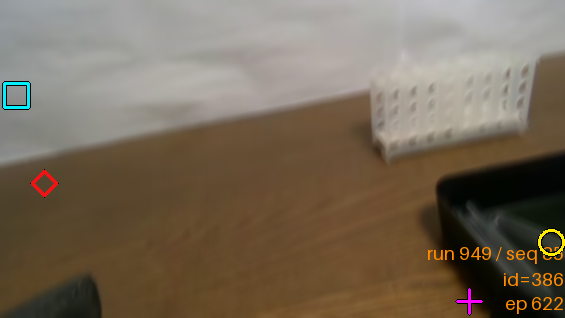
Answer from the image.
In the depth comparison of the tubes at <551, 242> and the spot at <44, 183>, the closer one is the tubes at <551, 242>.
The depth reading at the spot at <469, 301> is 29.2cm.
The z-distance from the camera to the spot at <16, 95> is 58.0cm.
